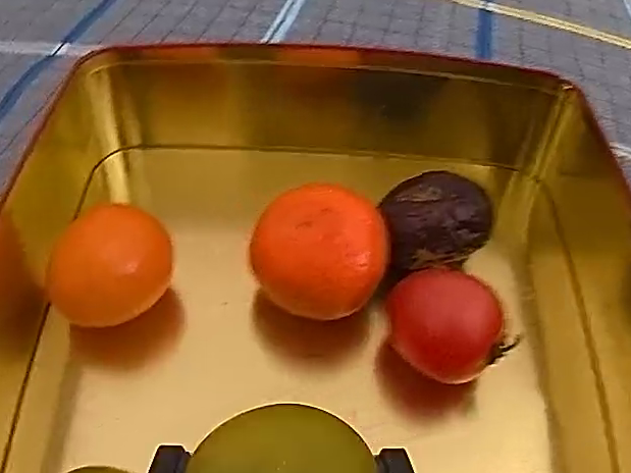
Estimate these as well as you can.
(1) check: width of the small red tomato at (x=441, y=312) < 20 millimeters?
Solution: no
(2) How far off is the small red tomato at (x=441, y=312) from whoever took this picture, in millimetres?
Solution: approx. 162 millimeters
